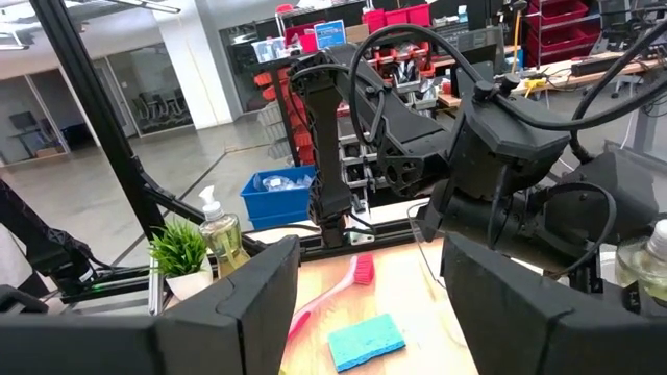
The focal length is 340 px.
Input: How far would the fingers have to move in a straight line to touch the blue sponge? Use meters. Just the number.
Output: 0.430
